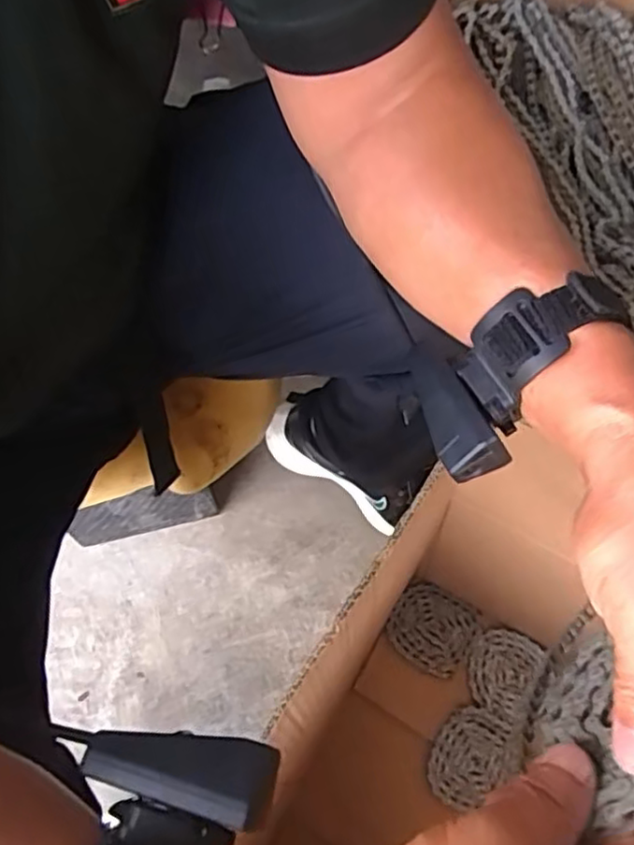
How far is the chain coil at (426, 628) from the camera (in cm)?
74.6
